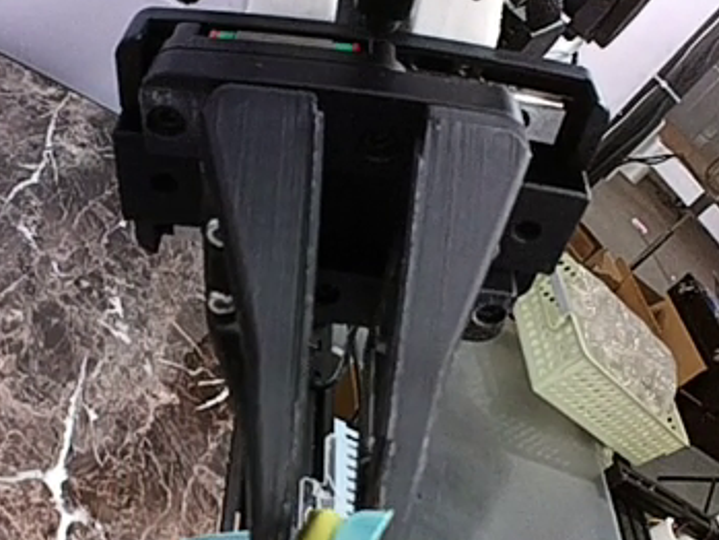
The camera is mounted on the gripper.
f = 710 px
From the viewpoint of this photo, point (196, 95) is 124 mm away.
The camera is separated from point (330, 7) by 159 mm.
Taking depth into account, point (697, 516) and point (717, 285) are 3475 mm apart.
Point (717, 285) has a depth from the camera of 3908 mm.
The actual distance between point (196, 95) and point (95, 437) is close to 345 mm.
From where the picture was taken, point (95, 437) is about 411 mm away.
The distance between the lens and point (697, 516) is 880 mm.
